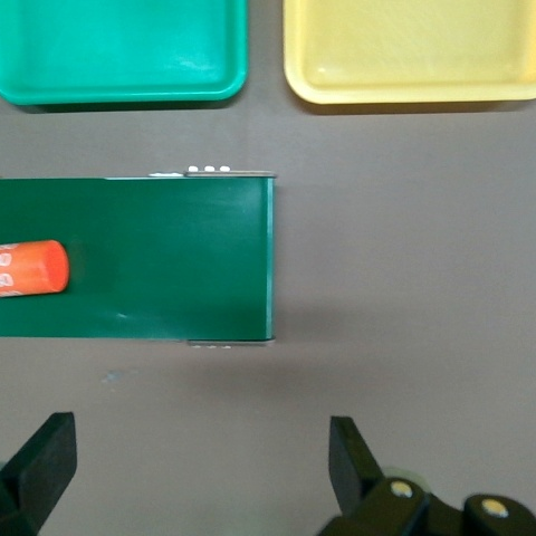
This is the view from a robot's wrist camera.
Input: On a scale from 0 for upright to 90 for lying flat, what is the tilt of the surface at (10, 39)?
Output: Approx. 30°
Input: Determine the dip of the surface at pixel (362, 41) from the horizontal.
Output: Approx. 1°
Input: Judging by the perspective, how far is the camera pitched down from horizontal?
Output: Approx. 82°
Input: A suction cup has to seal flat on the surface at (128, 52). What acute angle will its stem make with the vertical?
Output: Approx. 1°
